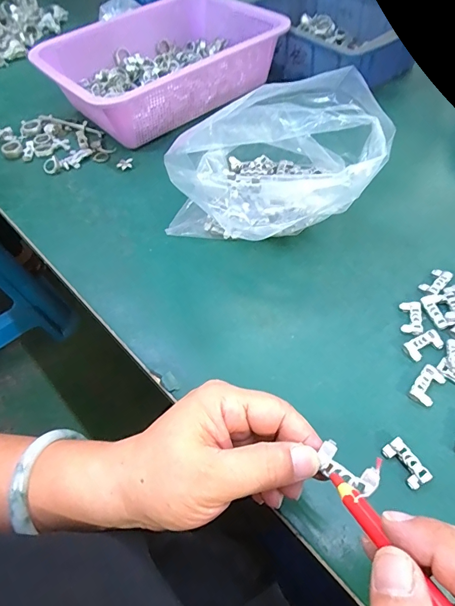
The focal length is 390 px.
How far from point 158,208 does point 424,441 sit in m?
0.34

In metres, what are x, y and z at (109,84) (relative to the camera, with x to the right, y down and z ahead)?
(-0.161, -0.300, 0.534)

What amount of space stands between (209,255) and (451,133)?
0.35 m

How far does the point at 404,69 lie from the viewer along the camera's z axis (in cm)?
56.9

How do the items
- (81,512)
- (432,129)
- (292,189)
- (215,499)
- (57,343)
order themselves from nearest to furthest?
(215,499)
(81,512)
(292,189)
(432,129)
(57,343)

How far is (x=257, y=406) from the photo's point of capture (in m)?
0.20

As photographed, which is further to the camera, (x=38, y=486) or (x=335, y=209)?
(x=335, y=209)

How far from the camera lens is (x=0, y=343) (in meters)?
1.08

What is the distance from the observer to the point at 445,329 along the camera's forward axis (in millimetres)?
314

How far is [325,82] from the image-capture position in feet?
1.04

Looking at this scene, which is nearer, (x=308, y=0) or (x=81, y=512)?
(x=81, y=512)

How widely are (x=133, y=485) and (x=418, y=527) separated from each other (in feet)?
0.41

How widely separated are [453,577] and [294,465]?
0.245ft

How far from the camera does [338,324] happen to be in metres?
0.33

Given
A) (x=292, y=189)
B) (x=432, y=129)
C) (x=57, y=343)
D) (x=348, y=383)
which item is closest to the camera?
(x=348, y=383)

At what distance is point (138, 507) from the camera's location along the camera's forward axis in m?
0.19

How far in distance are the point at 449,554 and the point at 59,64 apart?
67.9 cm

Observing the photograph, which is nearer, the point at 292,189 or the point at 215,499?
the point at 215,499

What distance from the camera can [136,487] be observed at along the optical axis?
0.19 m

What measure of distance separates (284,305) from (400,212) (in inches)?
6.85

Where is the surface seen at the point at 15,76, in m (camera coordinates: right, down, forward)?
(-0.364, -0.390, 0.670)

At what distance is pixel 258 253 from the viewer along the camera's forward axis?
0.39m

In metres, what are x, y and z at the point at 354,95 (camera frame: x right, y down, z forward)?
(0.104, -0.170, 0.320)
